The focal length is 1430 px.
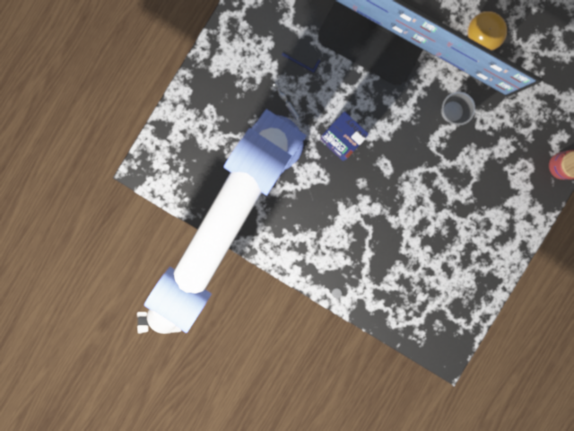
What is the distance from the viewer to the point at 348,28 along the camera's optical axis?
3.119 meters

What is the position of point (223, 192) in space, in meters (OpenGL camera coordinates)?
(-0.124, 0.045, -2.795)

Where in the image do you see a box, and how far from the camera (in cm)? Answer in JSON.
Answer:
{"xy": [343, 136], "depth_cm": 291.5}

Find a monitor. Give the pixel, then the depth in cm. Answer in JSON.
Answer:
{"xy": [403, 55], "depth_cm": 312.0}

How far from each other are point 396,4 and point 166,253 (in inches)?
56.26

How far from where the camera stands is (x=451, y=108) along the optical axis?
312.7 centimetres

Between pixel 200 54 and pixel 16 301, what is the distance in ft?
3.543

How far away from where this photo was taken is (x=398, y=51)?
311.9 cm

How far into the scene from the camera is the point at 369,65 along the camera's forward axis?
10.236ft

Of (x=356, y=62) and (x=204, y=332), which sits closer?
(x=356, y=62)

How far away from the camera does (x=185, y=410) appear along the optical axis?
3863 mm

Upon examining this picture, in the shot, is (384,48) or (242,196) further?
(384,48)

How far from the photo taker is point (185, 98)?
313.1cm

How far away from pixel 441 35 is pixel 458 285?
66.8 cm

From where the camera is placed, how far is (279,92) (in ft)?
10.234

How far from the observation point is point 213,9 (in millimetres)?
3847

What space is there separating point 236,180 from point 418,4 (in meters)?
0.651

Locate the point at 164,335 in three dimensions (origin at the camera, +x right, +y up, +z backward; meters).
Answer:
(-0.331, -0.324, -3.860)

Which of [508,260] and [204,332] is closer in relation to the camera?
[508,260]
